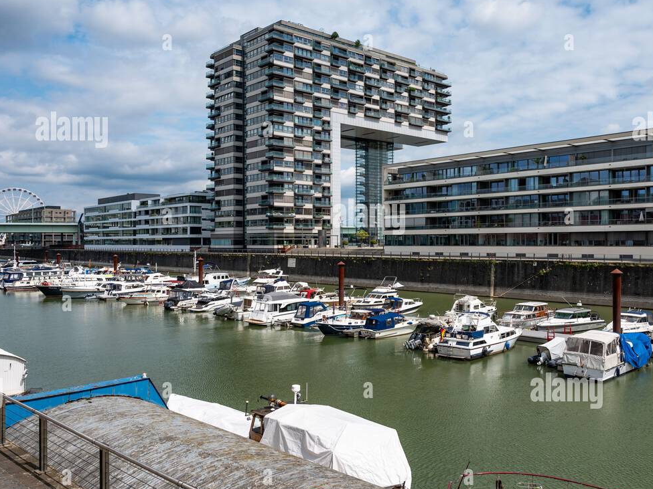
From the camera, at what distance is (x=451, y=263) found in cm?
7036

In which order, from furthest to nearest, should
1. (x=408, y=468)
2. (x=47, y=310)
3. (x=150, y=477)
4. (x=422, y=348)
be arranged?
1. (x=47, y=310)
2. (x=422, y=348)
3. (x=408, y=468)
4. (x=150, y=477)

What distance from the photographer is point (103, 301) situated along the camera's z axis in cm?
7329

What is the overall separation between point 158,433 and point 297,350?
27.2 metres

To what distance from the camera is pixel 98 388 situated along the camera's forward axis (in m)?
16.9

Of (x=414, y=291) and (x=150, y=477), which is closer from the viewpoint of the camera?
(x=150, y=477)

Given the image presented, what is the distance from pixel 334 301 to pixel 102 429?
4416 centimetres

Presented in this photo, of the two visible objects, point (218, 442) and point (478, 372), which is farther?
point (478, 372)

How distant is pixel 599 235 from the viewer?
7190cm

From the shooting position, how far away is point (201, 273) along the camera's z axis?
74.8 meters

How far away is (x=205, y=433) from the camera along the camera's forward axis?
40.0 ft

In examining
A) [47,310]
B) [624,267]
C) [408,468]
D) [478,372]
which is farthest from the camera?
[47,310]

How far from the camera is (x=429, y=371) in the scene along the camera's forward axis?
31.7m

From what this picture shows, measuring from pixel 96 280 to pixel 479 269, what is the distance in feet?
178

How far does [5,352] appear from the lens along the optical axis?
2445 centimetres

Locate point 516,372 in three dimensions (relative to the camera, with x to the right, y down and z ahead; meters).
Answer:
(10.82, 7.35, 30.57)

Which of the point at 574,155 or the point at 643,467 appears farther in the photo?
the point at 574,155

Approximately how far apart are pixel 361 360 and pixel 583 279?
107ft

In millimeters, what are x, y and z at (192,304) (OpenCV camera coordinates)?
(-14706, 6692, 62076)

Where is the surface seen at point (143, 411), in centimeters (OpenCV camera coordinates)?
(-441, 405, 1368)

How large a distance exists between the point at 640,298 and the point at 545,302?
903cm

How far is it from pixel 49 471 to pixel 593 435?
61.2 ft

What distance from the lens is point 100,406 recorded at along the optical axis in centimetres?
1414
